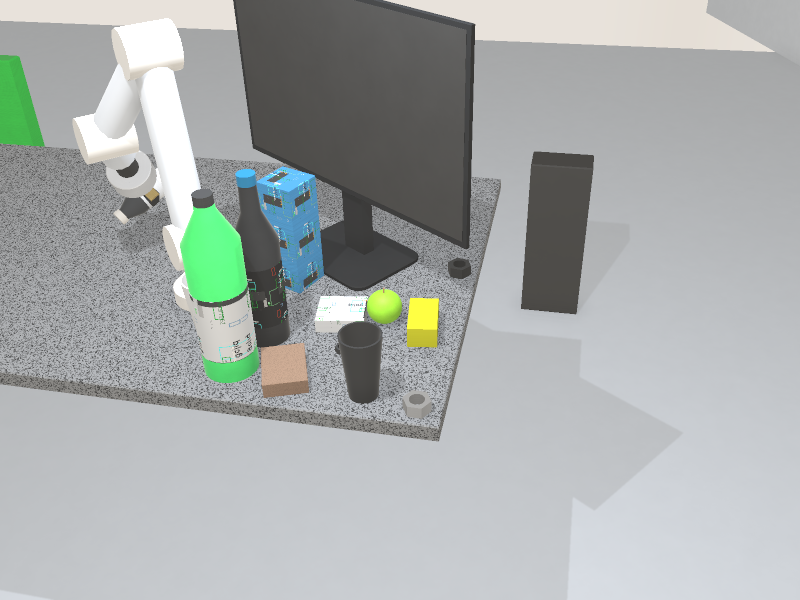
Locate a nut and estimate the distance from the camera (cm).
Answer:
(459,268), 154.4 cm

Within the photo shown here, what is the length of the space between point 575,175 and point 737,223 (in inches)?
46.32

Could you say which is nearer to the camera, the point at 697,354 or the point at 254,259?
the point at 254,259

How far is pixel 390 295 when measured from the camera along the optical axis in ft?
4.64

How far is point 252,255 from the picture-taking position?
1.29 metres

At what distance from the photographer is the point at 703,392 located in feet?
8.63

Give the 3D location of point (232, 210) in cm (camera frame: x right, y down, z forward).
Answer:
(-36.0, -19.2, 179.6)

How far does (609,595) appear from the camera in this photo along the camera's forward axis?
2029 millimetres

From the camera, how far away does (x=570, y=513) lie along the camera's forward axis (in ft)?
7.36

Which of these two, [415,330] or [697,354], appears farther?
[697,354]

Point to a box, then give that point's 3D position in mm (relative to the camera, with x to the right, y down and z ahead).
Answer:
(294,224), at (-182, -131, 1447)

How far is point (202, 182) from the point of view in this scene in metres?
1.91

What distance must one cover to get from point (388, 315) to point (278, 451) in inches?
46.54

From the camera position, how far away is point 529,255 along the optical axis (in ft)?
9.49

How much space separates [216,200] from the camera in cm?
183.6

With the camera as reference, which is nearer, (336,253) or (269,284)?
(269,284)

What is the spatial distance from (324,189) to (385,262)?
35.9cm

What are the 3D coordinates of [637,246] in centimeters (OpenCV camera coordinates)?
(95.7, -21.6, 337.0)

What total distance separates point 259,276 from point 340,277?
0.848 feet
